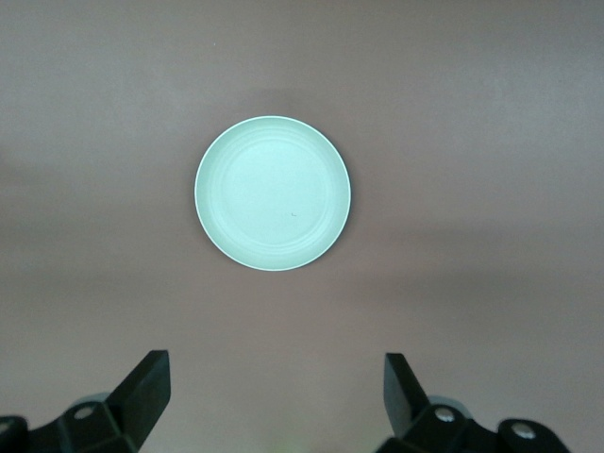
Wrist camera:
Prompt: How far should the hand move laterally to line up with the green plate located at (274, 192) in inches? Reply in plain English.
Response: From here, 1.2 inches left.

